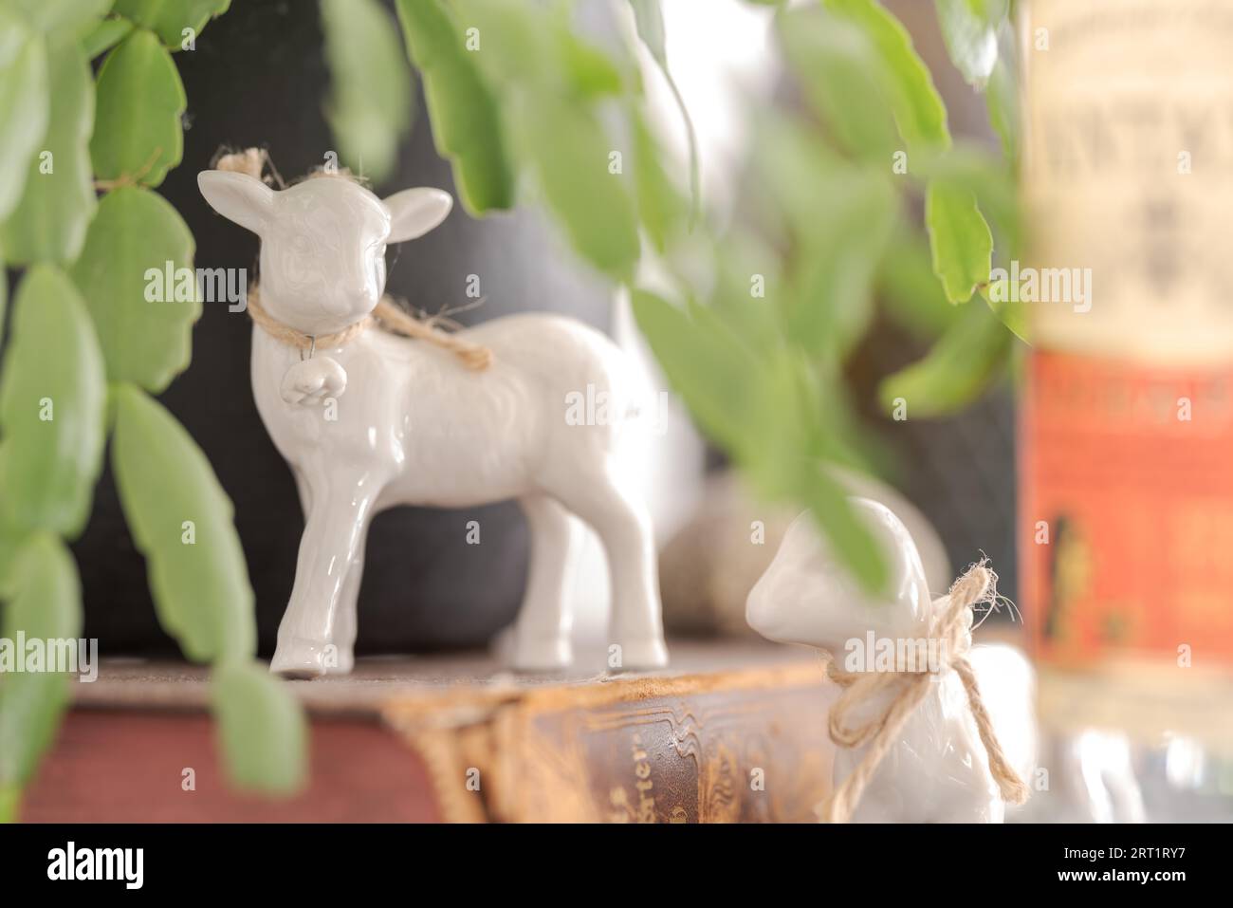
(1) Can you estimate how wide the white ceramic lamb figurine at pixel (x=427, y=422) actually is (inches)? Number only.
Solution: 3.8
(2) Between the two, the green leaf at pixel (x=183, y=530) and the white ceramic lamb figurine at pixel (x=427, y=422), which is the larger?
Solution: white ceramic lamb figurine
